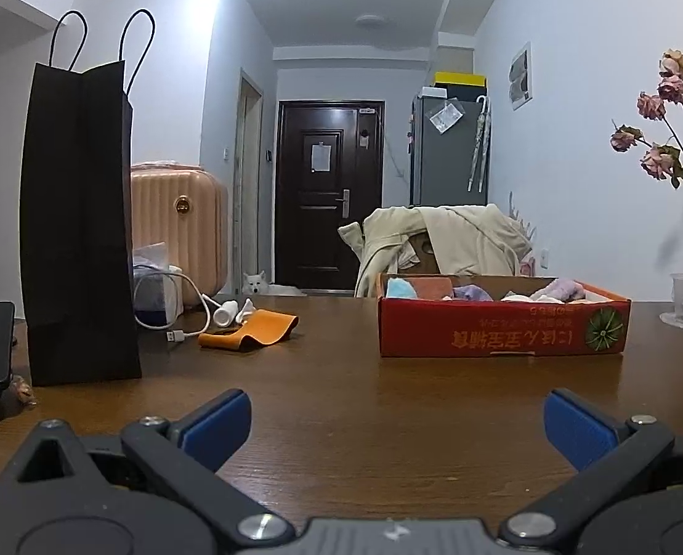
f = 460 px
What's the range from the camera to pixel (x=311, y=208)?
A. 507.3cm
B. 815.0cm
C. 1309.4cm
A

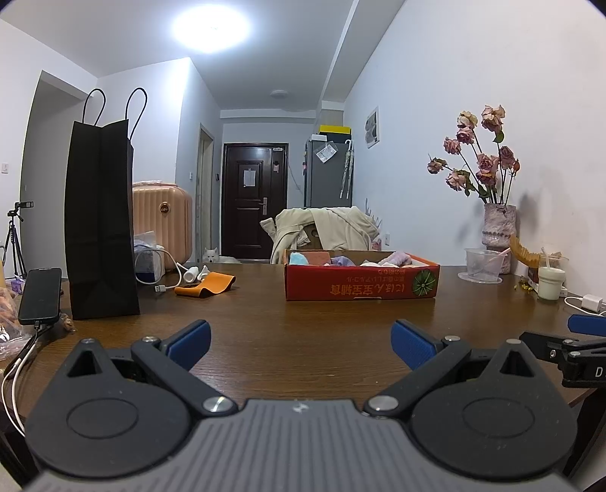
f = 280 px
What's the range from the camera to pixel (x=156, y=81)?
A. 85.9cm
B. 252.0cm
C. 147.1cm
B

